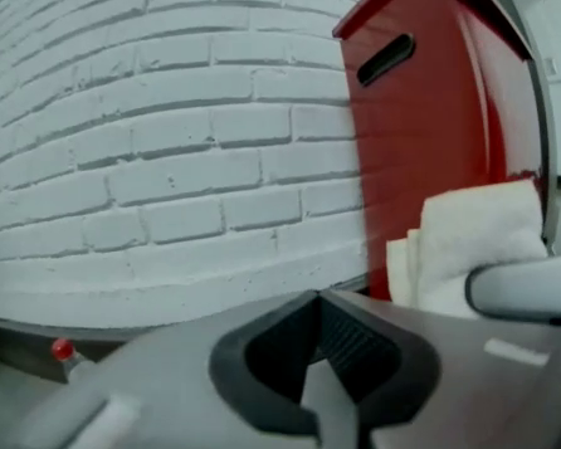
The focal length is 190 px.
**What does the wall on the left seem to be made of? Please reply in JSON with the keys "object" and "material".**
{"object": "wall", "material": "painted brick"}

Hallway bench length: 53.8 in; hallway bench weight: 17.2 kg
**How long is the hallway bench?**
The hallway bench is 53.8 in long.

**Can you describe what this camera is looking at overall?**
A dark gripper pokes in at the bottom of the view, in front of a blurry grey surface. Behind it are a painted brick wall and a tall red panel with a dark slot, with some folded white cloth-like material at the right. A clear bottle with a coloured cap sits near the lower left corner.

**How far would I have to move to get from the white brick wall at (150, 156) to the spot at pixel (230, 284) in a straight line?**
9.2in

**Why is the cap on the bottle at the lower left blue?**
The cap on that bottle is actually red, not blue.

